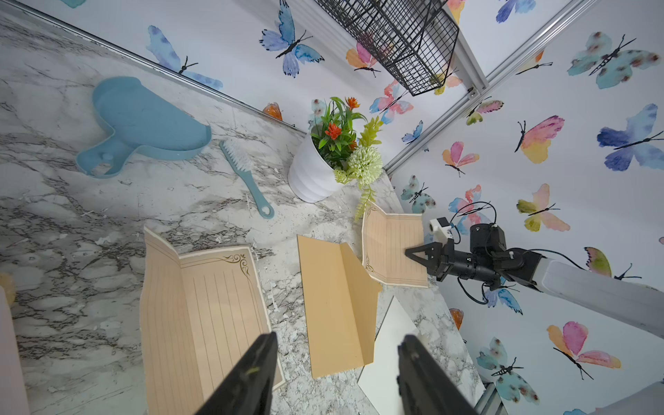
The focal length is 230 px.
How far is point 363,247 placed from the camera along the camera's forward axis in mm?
552

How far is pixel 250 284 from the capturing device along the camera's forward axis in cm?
34.0

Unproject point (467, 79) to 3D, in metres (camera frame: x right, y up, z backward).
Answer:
(0.404, 0.380, -0.711)

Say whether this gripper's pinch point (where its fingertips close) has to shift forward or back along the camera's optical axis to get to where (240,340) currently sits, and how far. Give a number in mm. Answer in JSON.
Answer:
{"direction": "forward", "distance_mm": 205}

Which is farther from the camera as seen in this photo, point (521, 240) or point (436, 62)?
point (521, 240)

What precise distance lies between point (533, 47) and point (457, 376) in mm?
854

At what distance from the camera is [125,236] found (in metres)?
0.27

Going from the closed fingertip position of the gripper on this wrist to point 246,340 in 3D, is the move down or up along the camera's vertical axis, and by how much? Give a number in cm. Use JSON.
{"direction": "down", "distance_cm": 10.8}

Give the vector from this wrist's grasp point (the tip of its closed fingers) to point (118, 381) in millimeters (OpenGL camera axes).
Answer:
(-203, -98, -121)

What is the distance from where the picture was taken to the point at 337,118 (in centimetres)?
41.9

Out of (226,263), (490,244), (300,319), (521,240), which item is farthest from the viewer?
(521,240)

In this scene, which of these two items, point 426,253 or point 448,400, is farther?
point 426,253

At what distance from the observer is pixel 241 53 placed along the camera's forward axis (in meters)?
0.47

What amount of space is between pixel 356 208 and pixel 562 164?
54.7cm

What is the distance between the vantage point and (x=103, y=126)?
31.0cm

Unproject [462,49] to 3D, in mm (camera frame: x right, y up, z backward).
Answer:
(324, 386, -590)

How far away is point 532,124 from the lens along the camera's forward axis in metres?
0.66

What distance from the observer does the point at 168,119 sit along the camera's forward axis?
0.38m

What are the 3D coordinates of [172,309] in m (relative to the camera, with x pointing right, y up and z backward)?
(-0.169, -0.094, -0.240)

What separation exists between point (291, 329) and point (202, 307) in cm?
13.0

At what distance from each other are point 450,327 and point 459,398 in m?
0.72

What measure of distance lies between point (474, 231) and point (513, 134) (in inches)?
14.01

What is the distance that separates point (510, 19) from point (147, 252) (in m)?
0.87

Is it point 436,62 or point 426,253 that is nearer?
point 426,253

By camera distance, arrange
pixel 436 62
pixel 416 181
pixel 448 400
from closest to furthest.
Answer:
pixel 448 400
pixel 436 62
pixel 416 181

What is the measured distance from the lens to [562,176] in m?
0.61

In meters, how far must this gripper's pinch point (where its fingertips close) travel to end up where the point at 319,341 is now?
0.32
